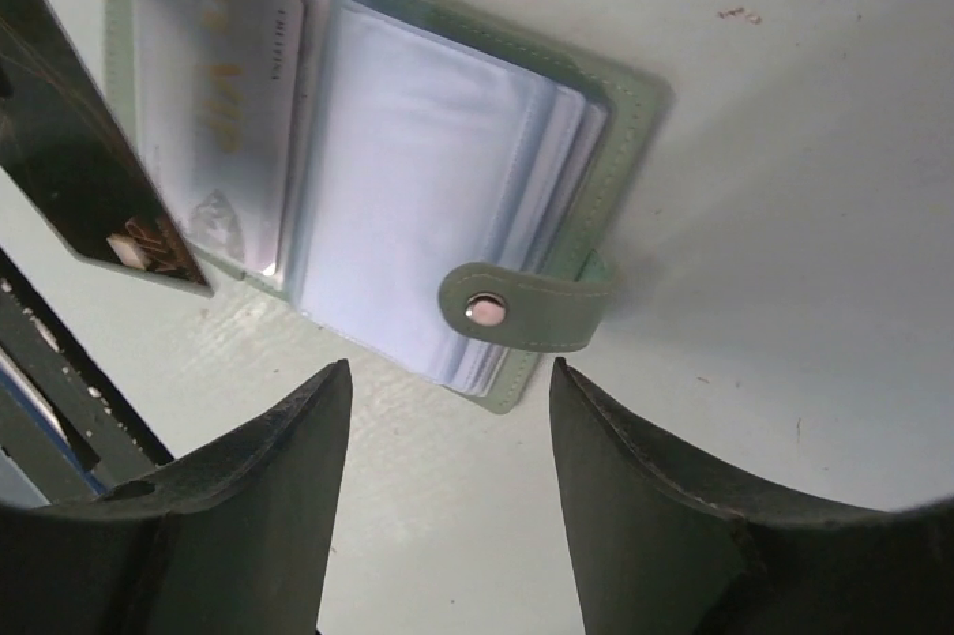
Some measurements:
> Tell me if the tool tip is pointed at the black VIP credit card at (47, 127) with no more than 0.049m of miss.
No.
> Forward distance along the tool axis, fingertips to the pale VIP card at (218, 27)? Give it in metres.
Approximately 0.079m.
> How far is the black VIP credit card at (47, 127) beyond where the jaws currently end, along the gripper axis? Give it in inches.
Approximately 1.3in.
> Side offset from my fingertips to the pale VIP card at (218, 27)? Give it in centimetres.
6.3cm to the left.
